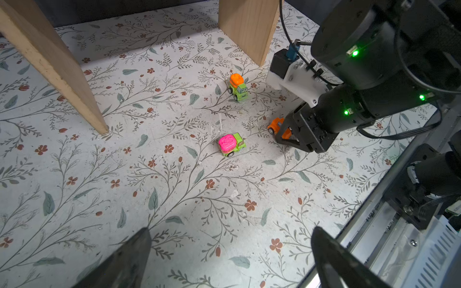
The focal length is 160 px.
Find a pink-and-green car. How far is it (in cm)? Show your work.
Position in the image: (231, 142)
Opposite edges: (221, 150), (241, 137)
Size in pixels = √((241 - 221)² + (150 - 137)²) = 24 px
Real size ≈ 4.2 cm
Distance = focal length × real size / size in pixels = 160 × 4.2 / 24 = 28.0 cm
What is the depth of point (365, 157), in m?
0.338
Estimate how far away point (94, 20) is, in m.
0.441
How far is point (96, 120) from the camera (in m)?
0.259
